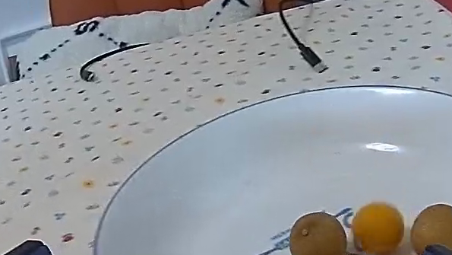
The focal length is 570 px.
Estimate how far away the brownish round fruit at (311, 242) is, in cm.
25.0
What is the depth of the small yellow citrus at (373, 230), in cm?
24.7
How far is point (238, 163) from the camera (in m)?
0.320
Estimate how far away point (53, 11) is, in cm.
102.5
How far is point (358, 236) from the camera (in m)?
0.244
